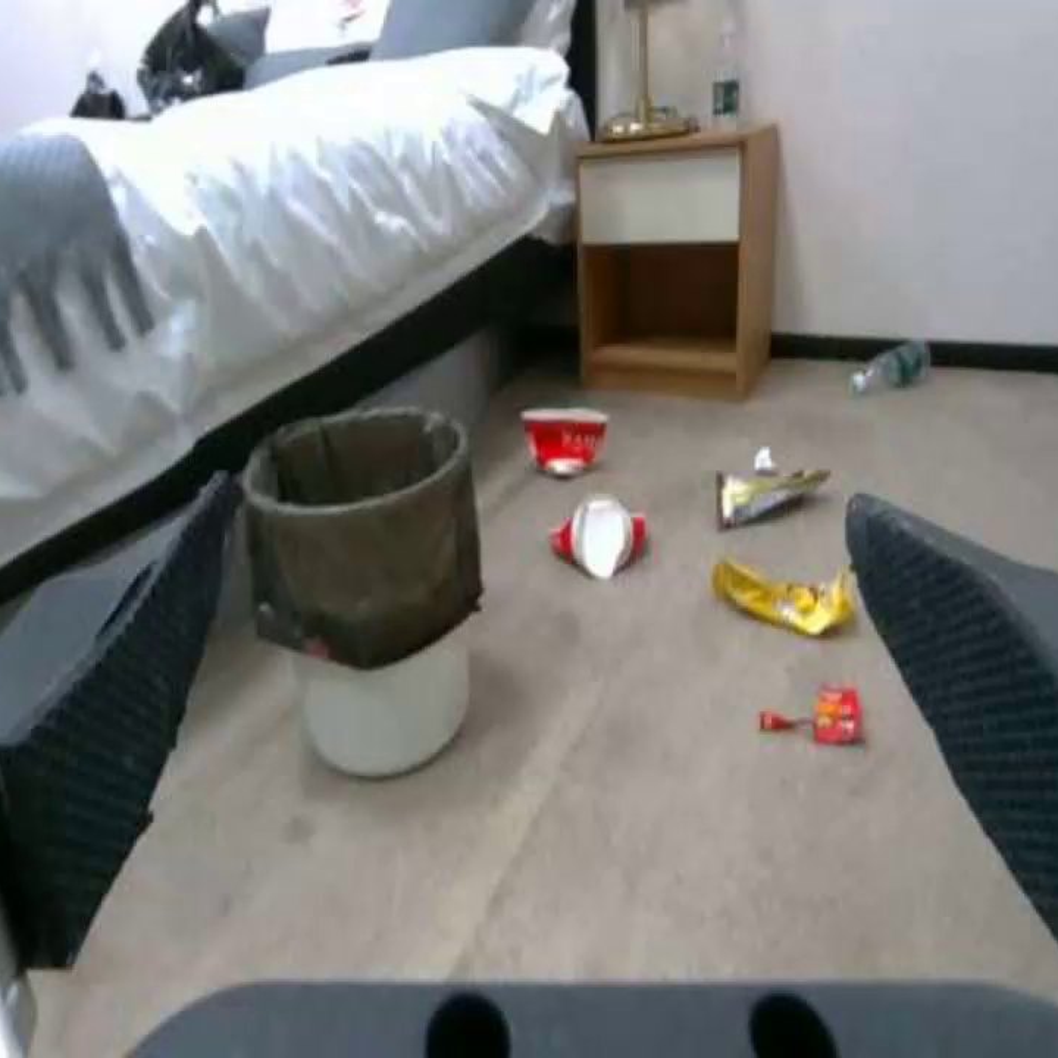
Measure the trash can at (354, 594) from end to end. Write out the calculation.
Actual span ≈ 24.2 cm
Opposite edges: (253, 605), (481, 582)
Span in pixels = √((481 − 253)² + (605 − 582)²) = 229 px
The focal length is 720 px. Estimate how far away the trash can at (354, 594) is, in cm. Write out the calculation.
Distance = focal length × actual span ÷ span in pixels = 720 × 24.2 ÷ 229 = 76.1 cm
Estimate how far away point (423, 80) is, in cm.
135.9
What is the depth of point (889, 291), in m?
1.645
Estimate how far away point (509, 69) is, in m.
1.362
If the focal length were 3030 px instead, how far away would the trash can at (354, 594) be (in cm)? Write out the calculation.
Distance = focal length × actual span ÷ span in pixels = 3030 × 24.2 ÷ 229 = 320.2 cm
